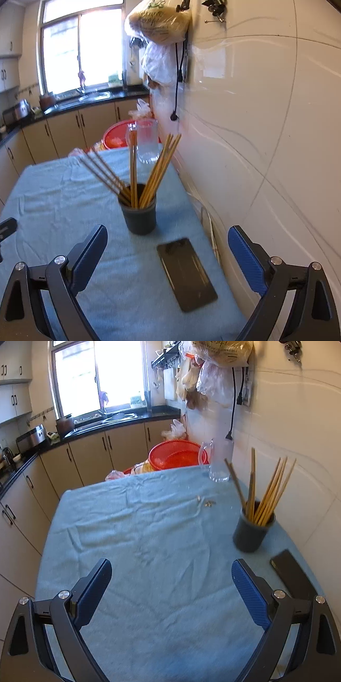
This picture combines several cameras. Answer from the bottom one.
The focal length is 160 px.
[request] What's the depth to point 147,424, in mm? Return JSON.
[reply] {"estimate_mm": 1321}
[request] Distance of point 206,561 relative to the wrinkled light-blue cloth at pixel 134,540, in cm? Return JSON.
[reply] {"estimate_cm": 18.4}
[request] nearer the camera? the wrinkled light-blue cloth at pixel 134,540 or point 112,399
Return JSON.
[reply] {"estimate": "wrinkled light-blue cloth at pixel 134,540"}
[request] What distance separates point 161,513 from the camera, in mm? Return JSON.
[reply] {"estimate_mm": 460}
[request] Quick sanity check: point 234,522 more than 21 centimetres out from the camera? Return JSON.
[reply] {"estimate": true}
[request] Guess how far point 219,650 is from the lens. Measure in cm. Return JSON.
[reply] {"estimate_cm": 19.6}
